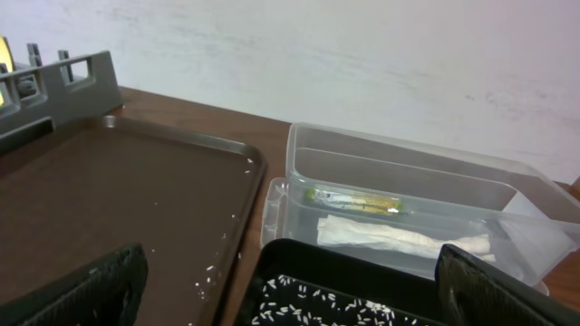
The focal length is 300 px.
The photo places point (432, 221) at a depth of 0.29 m.
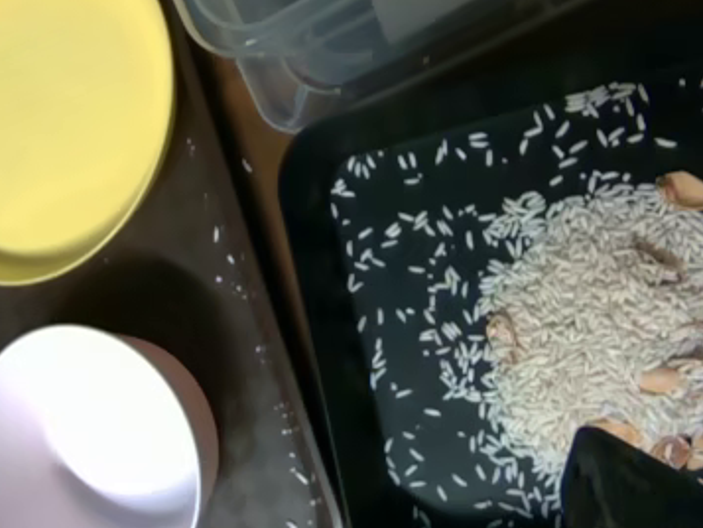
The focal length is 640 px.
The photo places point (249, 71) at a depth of 0.28 m.
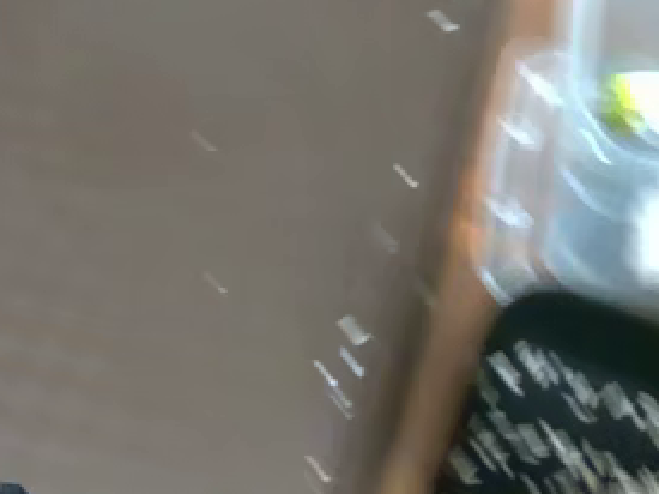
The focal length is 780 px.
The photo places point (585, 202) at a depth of 0.32 m.
